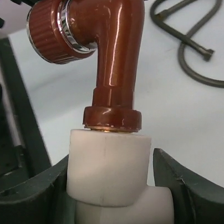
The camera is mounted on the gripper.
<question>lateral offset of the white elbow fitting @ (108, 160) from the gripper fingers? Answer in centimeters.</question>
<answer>left by 0.3 cm</answer>
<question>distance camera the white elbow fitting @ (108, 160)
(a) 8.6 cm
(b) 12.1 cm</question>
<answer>a</answer>
